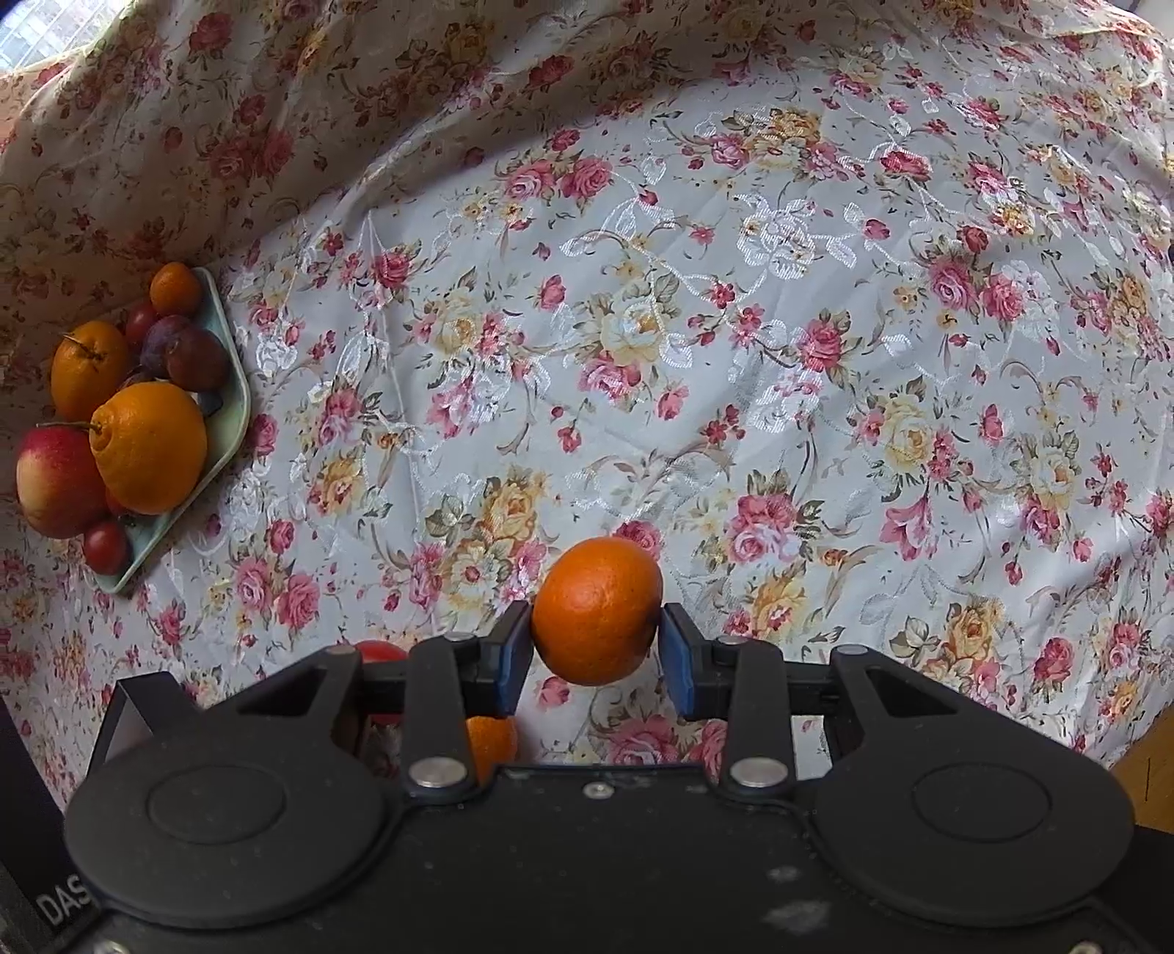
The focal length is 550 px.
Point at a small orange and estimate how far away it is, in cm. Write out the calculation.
Pixel: (596, 607)
Edge pixels: (584, 684), (608, 537)
Size in pixels = √((608 - 584)² + (684 - 537)²) = 149 px
Physical size ≈ 3.6 cm
Distance from the camera = focal length × physical size / size in pixels = 550 × 3.6 / 149 = 13.3 cm
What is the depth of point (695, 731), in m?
0.19
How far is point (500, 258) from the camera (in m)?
0.23
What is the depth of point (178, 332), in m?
0.23
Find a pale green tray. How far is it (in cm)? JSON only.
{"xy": [226, 425], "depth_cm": 24.0}
